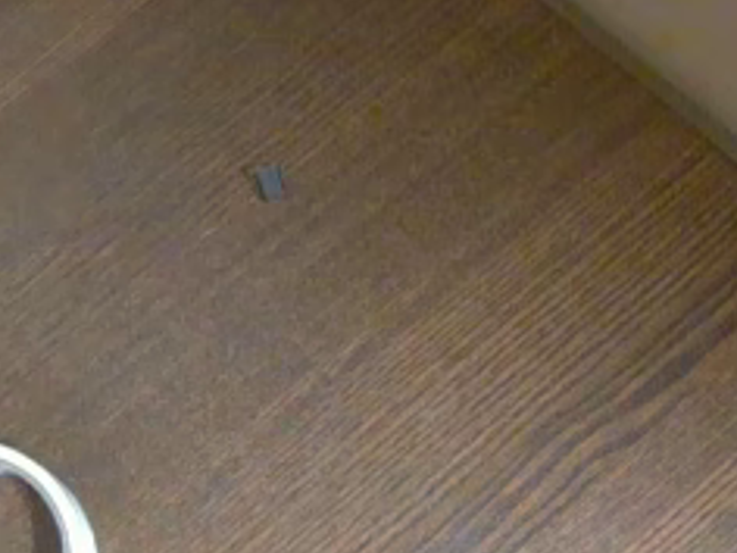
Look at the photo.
Prompt: What's the distance from my viewpoint to the surface at x=29, y=285?
Response: Estimated at 40.1 centimeters.

Prompt: what is distance of the surface at x=445, y=142 to the camera
Response: Roughly 43.0 centimeters.

Prompt: Say the depth of the surface at x=348, y=151.
Response: Somewhere near 42.8 centimeters.

Prompt: For this image, determine the depth of the surface at x=376, y=98.
Response: 43.7 centimeters from the camera.

Prompt: Find the distance between the surface at x=694, y=126 and the camera.
Response: 43.5 centimeters.

Prompt: i need the depth for the surface at x=401, y=248
Response: I'd estimate 41.2 centimeters.

